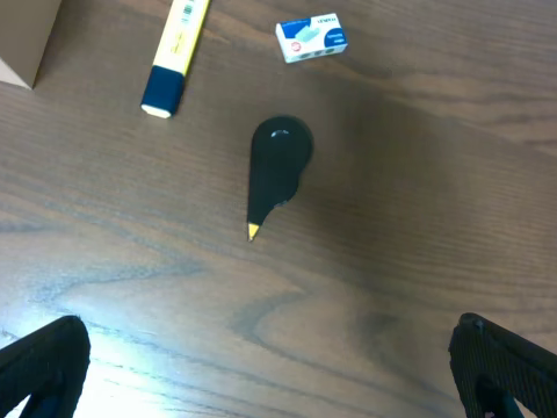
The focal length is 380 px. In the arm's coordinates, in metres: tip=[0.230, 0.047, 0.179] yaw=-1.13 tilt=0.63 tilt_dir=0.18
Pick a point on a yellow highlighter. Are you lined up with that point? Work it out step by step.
Yellow highlighter: at (164, 92)
Where the gripper would land if lowered straight down: (217, 298)
Offset right in the picture ≈ -0.045 m
Offset up in the picture ≈ 0.150 m
Picture right, in the arm's axes = (cos(yaw), sin(yaw)) = (cos(-1.13), sin(-1.13)) = (0.427, -0.904)
Picture up, in the arm's axes = (-sin(yaw), cos(yaw)) = (0.904, 0.427)
Move = offset right × picture right + offset up × picture up = -0.045 × (0.427, -0.904) + 0.150 × (0.904, 0.427) = (0.116, 0.105) m
Goal = tip + move = (0.230, 0.047) + (0.116, 0.105) = (0.346, 0.152) m
Length of the move = √(0.116² + 0.105²) = 0.156 m
Lined up (within 0.02 m)? 0.156 ≥ 0.02, so no
